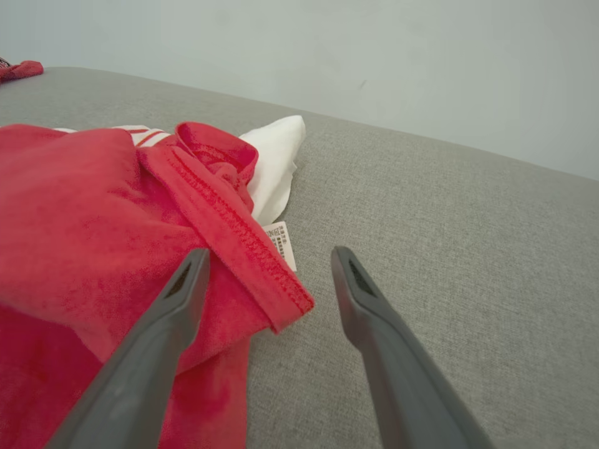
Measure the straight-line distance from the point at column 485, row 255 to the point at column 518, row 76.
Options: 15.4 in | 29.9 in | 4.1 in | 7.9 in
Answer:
15.4 in
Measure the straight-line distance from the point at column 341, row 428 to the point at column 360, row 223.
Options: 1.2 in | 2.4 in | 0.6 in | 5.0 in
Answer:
5.0 in
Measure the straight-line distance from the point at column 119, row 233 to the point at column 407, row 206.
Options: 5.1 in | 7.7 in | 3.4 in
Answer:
7.7 in
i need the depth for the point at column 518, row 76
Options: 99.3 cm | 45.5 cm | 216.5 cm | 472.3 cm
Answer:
45.5 cm
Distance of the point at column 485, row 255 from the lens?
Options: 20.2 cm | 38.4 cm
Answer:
20.2 cm
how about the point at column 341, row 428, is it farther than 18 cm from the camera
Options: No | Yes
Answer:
No
